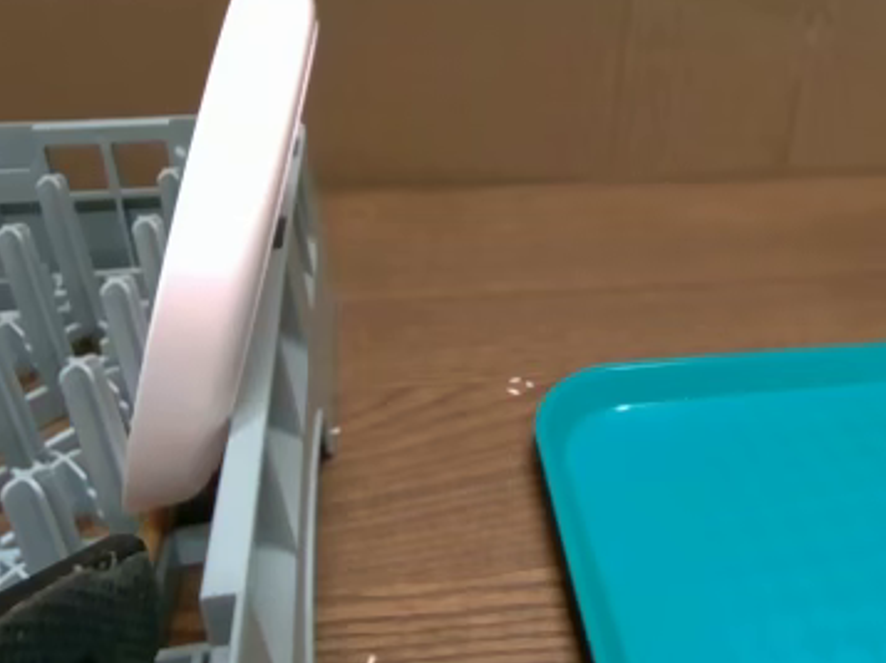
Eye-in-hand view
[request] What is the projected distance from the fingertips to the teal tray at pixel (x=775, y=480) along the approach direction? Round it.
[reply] 0.21 m
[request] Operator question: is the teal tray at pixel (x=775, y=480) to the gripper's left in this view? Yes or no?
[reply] no
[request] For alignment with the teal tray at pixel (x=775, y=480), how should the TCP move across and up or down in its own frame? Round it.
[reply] 0.10 m to the right / 0.15 m down
